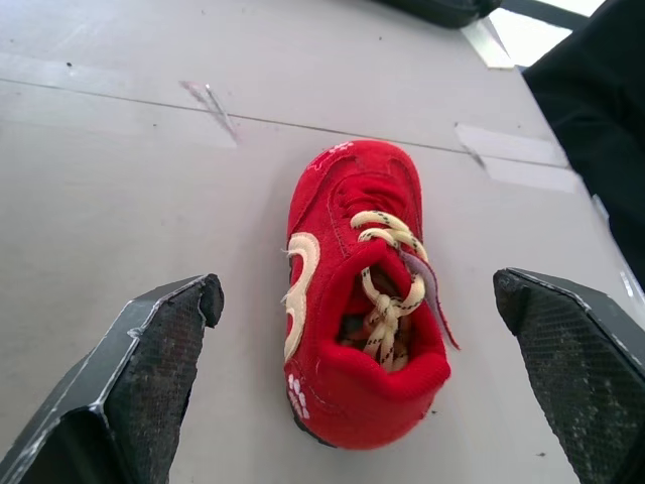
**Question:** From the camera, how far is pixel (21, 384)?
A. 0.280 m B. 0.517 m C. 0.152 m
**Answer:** C

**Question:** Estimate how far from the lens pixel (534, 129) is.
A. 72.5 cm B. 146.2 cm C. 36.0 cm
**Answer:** C

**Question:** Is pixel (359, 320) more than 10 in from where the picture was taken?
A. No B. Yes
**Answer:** A

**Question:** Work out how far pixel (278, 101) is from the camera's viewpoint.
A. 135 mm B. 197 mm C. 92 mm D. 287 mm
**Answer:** D

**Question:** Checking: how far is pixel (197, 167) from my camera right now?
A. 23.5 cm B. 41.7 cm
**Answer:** A

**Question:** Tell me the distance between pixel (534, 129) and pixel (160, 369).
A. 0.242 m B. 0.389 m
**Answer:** B

